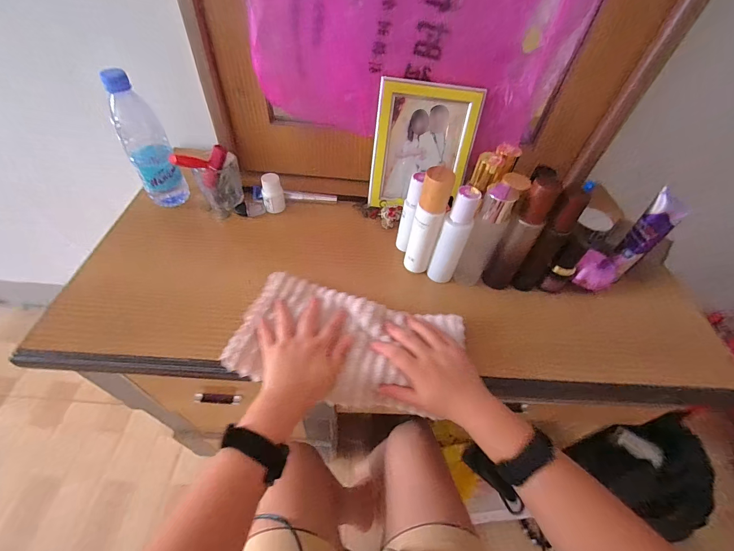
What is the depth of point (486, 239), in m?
0.47
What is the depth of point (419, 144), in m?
0.57
